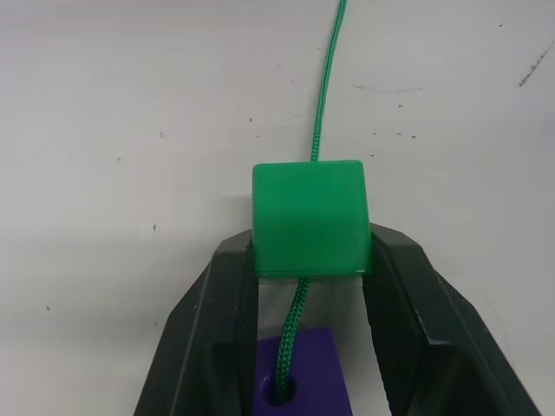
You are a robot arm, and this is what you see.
The camera is separated from the purple block @ 303,372 by 8.7cm.
In camera coordinates, pixel 322,341 has a depth of 9.3cm.
The green block @ 309,218 lies at roughly 8.3cm from the camera.
Of pixel 243,96 and pixel 321,253, the one farther from the camera is pixel 243,96.
The camera is separated from pixel 390,279 by 7.0cm.
Pixel 239,148 appears at a camera distance of 12.4cm.
From the purple block @ 303,372 to pixel 284,232 it is 3.7cm.
